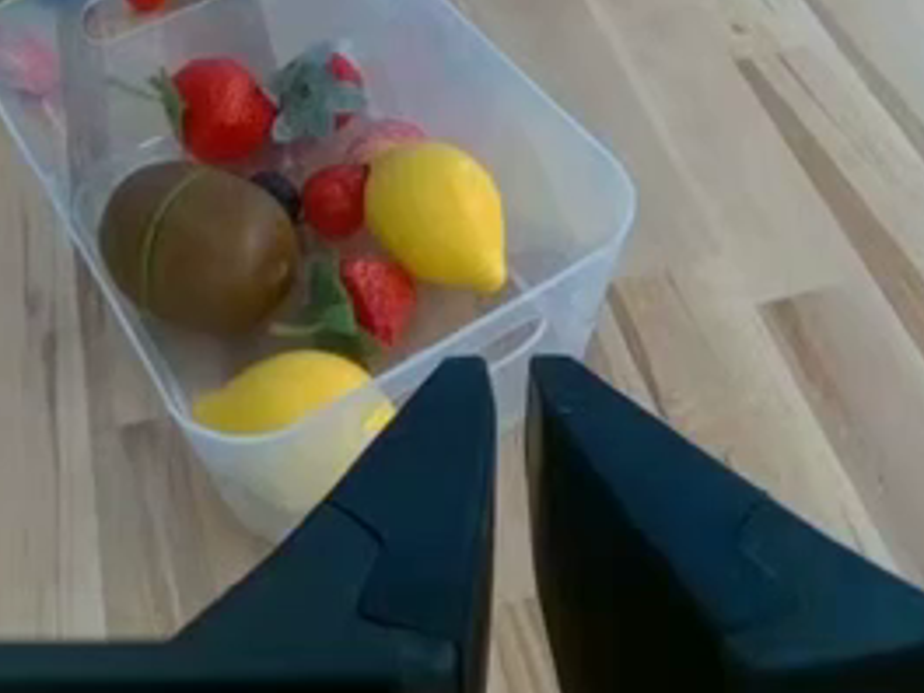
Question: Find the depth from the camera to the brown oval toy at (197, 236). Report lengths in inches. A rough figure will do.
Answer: 14 inches

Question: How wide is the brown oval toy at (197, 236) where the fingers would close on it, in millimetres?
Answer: 48 millimetres

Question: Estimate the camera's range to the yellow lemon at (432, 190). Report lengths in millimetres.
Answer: 331 millimetres

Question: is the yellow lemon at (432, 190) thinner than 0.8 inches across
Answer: No

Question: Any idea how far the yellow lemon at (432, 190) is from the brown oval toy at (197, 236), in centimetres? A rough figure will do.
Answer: 8 centimetres

